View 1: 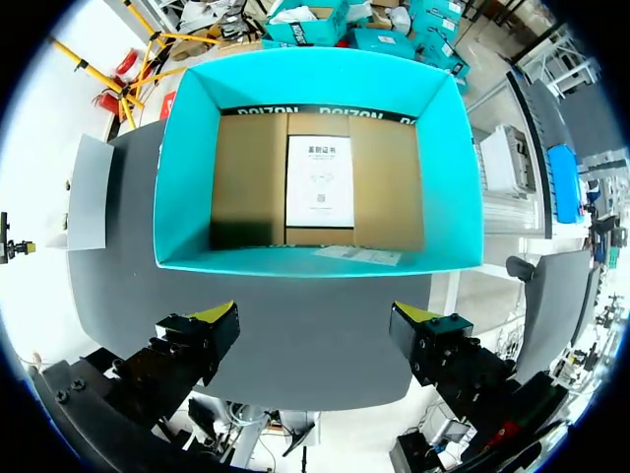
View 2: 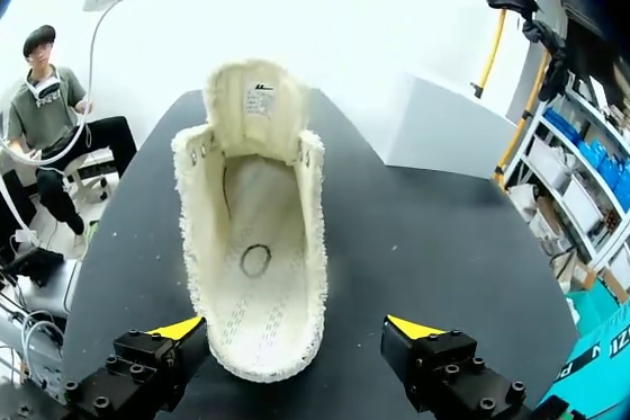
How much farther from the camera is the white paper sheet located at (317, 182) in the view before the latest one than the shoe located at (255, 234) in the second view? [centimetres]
15.0 centimeters

